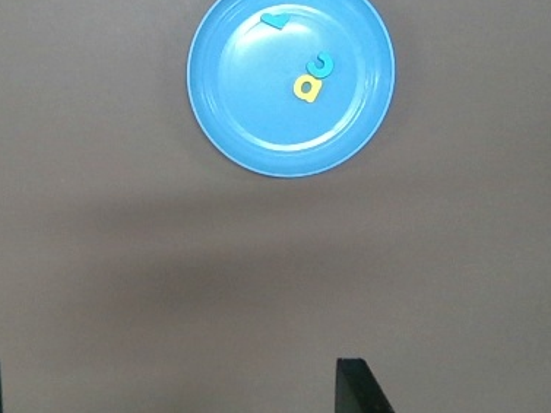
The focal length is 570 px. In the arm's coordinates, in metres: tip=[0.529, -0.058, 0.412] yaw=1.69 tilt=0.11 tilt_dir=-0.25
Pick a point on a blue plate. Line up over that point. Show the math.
Blue plate: at (291, 76)
Spot straight below the gripper: (211, 144)
Gap right in the image ~ 0.079 m
Gap up in the image ~ 0.062 m
Image right, in the arm's axes = (cos(yaw), sin(yaw)) = (cos(1.69), sin(1.69)) = (-0.119, 0.993)
Image up, in the arm's axes = (-sin(yaw), cos(yaw)) = (-0.993, -0.119)
Move = gap right * image right + gap up * image up = 0.079 * (-0.119, 0.993) + 0.062 * (-0.993, -0.119) = (-0.071, 0.071) m
Goal = tip + move = (0.529, -0.058) + (-0.071, 0.071) = (0.458, 0.013) m
Length of the move = sqrt((-0.071)**2 + 0.071**2) = 0.100 m
Lined up already (within 0.02 m)? 0.100 >= 0.02, so no
